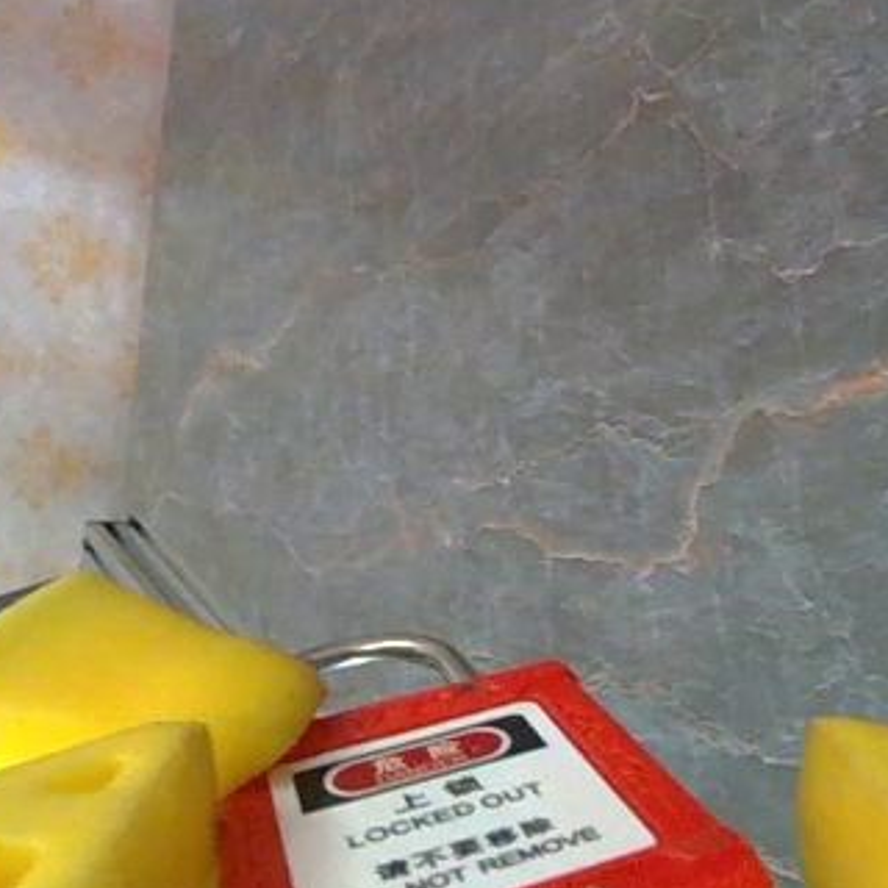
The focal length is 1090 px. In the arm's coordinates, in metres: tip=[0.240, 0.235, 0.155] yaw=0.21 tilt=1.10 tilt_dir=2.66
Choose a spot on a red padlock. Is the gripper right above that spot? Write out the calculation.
Red padlock: at (495, 886)
Spot straight below the gripper: (516, 769)
Offset right in the picture ≈ 0.008 m
Offset up in the picture ≈ -0.007 m
Picture right, in the arm's axes = (cos(yaw), sin(yaw)) = (cos(0.21), sin(0.21)) = (0.978, 0.208)
Picture up, in the arm's axes = (-sin(yaw), cos(yaw)) = (-0.208, 0.978)
Move = offset right · picture right + offset up · picture up = 0.008 · (0.978, 0.208) + (-0.007) · (-0.208, 0.978) = (0.009, -0.005) m
Target = tip + move = (0.240, 0.235) + (0.009, -0.005) = (0.249, 0.230) m
Distance to move = √(0.009² + (-0.005)²) = 0.010 m
Lined up (within 0.02 m)? 0.010 < 0.02, so yes
